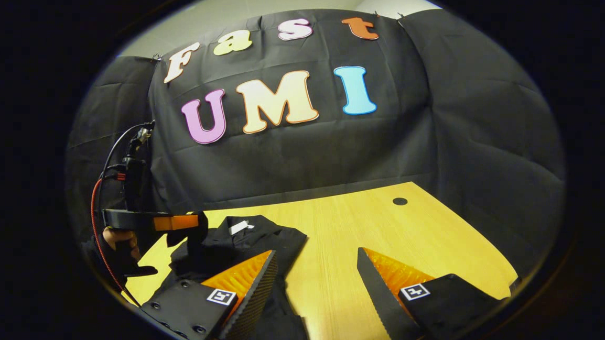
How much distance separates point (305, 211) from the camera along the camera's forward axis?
1.903 feet

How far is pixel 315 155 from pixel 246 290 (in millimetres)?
777

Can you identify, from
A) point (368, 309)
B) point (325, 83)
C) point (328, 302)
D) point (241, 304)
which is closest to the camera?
point (241, 304)

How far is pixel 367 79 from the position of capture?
0.69 meters

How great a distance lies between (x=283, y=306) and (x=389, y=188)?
59.0cm

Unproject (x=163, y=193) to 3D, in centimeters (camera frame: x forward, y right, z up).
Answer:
(90.8, -97.9, -13.8)

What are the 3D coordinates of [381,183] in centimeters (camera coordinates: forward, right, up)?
(85.4, 42.4, -7.2)

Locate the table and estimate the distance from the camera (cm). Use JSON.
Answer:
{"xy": [378, 223], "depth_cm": 41.3}

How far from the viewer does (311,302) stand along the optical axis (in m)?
0.21

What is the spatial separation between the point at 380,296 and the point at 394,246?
0.981 ft

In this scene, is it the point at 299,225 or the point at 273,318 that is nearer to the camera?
the point at 273,318

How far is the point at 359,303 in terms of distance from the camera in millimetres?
188

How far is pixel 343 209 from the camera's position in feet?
1.75

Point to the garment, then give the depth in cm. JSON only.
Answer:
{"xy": [252, 239], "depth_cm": 45.6}

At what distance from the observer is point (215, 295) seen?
0.188ft

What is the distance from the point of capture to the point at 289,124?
0.79 metres

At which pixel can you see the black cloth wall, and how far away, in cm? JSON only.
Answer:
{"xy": [320, 155], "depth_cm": 82.8}

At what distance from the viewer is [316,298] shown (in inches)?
8.58

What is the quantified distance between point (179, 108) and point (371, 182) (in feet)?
3.94

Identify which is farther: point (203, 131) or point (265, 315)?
point (203, 131)
